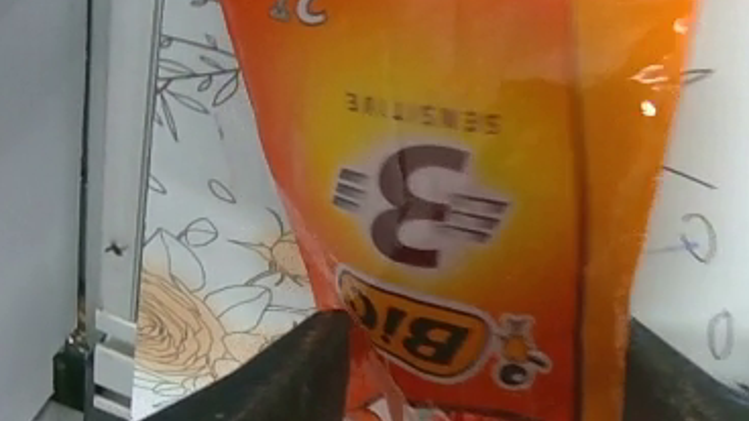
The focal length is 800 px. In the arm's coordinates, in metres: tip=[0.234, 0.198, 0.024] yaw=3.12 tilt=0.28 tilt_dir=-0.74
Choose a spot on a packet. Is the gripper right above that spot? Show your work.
Packet: pixel (463, 55)
Where the gripper would land: (477, 333)
Gap right in the image ≈ 0.000 m
Gap up in the image ≈ 0.060 m
Image right, in the arm's axes = (cos(yaw), sin(yaw)) = (cos(3.12), sin(3.12)) = (-1.000, 0.022)
Image up, in the arm's axes = (-sin(yaw), cos(yaw)) = (-0.022, -1.000)
Move = gap right × image right + gap up × image up = 0.000 × (-1.000, 0.022) + 0.060 × (-0.022, -1.000) = (-0.001, -0.060) m
Target = tip + move = (0.234, 0.198) + (-0.001, -0.060) = (0.233, 0.138) m
Distance to move = √((-0.001)² + (-0.060)²) = 0.060 m
Lined up (within 0.02 m)? 0.060 ≥ 0.02, so no
